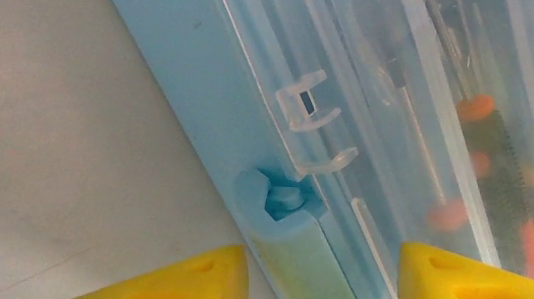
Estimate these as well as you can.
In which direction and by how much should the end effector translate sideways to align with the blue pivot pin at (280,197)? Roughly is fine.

1 cm left.

